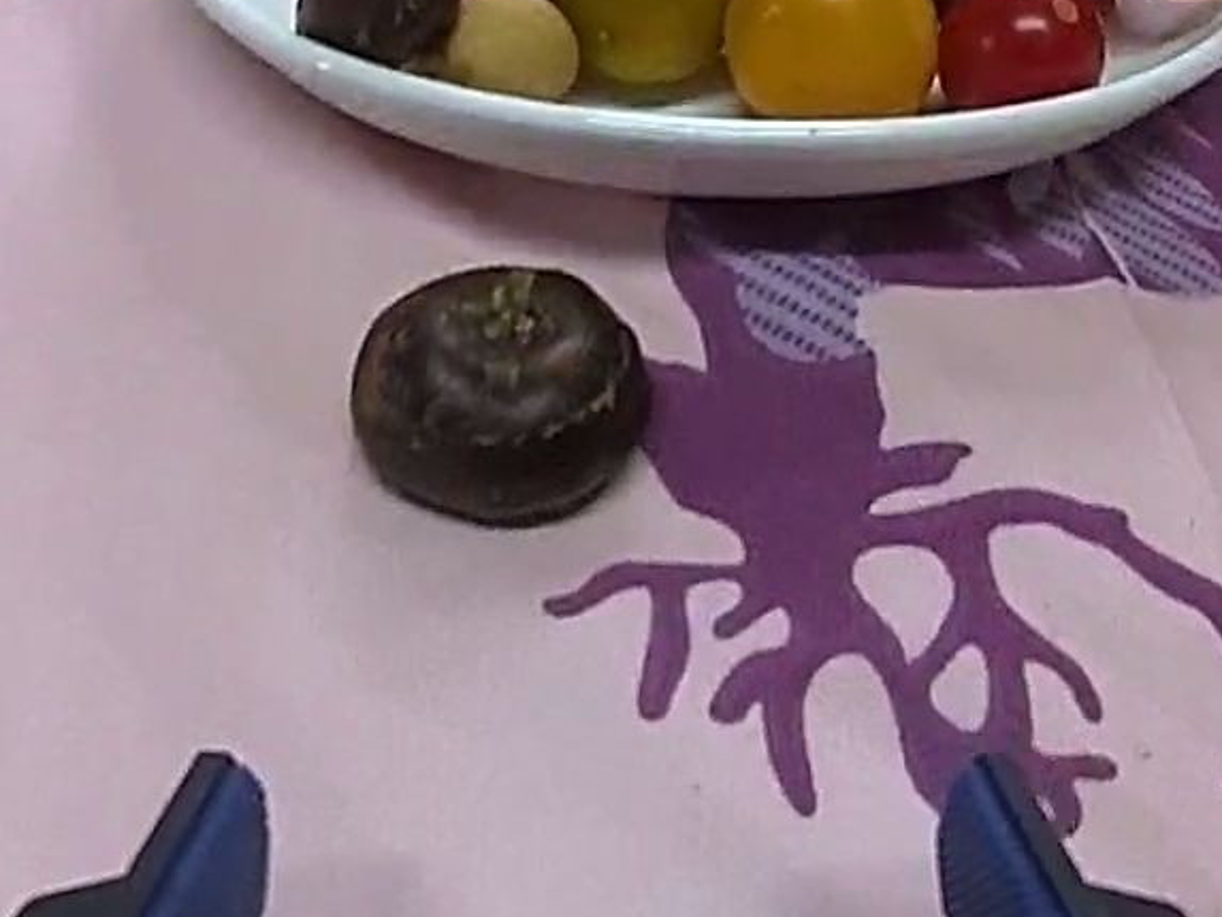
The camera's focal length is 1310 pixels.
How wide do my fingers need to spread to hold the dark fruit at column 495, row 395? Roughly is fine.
4 cm

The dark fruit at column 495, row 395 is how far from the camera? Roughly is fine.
18 cm

